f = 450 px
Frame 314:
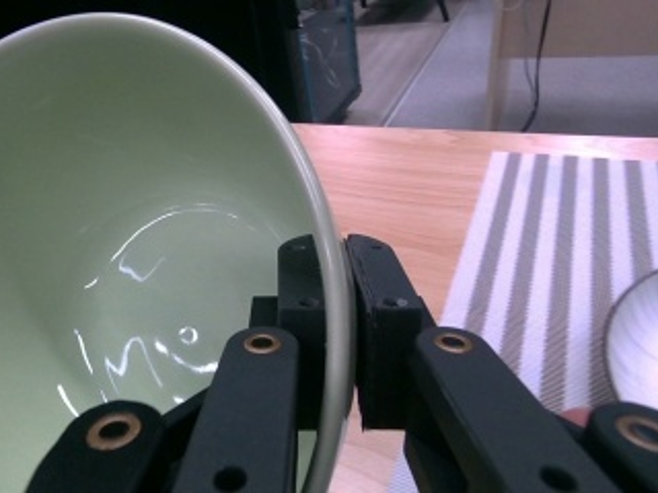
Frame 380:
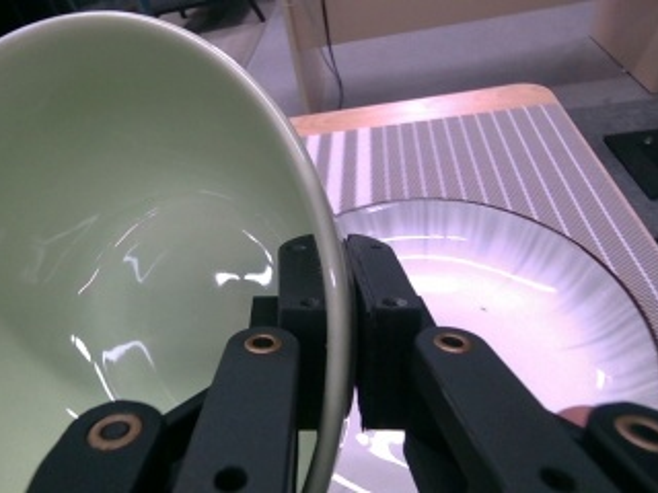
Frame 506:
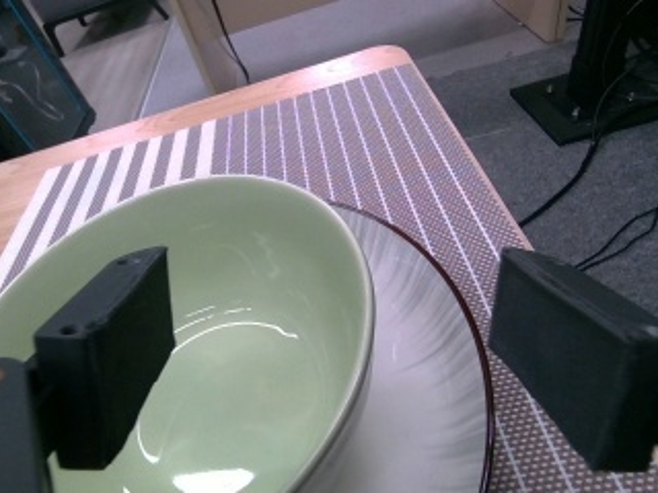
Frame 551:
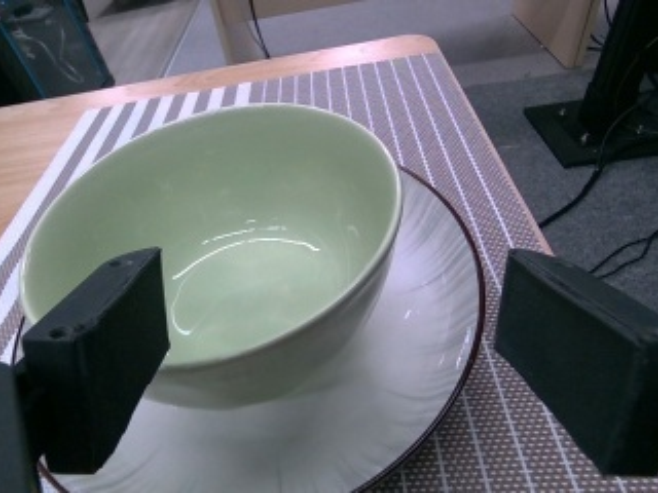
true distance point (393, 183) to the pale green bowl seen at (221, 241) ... 0.092 meters
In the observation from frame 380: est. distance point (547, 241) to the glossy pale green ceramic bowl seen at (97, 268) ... 0.212 meters
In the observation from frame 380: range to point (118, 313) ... 0.166 meters
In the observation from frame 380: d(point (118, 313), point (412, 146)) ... 0.275 meters
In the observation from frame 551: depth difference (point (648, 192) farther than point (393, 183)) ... 1.023 meters
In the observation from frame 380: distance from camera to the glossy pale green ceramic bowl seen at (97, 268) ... 0.165 meters
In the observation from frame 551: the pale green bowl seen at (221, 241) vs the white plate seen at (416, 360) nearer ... the white plate
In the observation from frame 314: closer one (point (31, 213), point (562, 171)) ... point (31, 213)
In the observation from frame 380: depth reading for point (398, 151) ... 0.370 meters
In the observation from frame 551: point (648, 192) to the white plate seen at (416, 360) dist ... 1.266 meters
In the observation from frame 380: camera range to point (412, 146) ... 0.372 meters
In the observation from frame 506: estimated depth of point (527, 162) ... 1.216 meters
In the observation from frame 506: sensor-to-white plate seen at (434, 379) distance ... 0.152 meters
